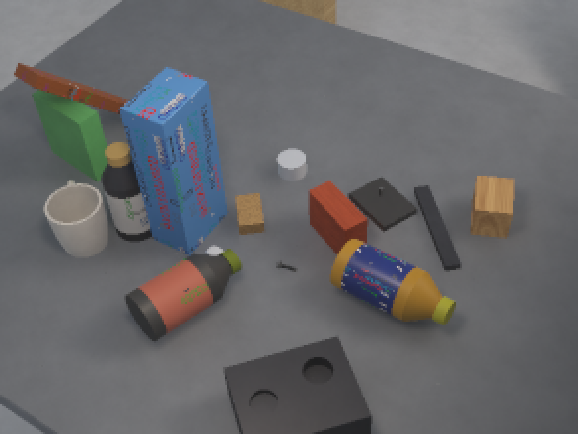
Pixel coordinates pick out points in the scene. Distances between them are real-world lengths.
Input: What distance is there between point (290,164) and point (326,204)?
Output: 12.6 cm
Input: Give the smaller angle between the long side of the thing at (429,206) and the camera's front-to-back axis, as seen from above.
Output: 7°
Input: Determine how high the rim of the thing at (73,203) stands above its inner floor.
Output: 6.5 cm
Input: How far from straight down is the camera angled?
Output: 43°
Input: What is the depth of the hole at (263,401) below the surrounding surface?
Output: 0.7 cm
